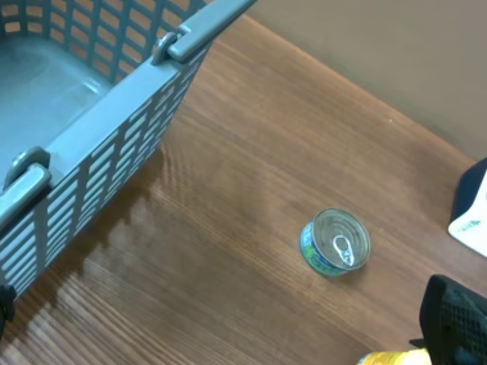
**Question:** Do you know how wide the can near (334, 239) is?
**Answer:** Maybe 8.2 cm.

